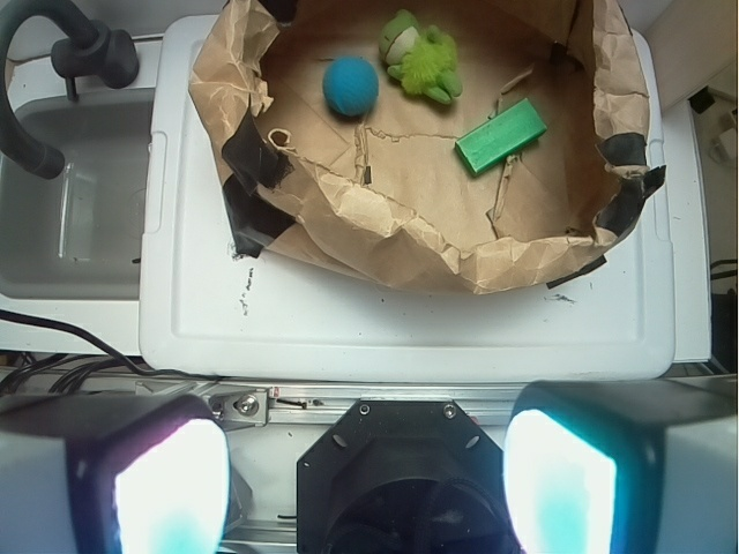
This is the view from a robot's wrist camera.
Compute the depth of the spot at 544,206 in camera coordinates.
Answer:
27.9 cm
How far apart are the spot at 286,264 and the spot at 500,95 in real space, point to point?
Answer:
21.0 cm
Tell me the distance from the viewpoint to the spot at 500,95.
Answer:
28.7 cm
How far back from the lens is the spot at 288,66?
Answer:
29.2 cm
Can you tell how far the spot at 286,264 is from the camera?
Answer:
28.2 cm
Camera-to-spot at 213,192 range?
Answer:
28.7 cm
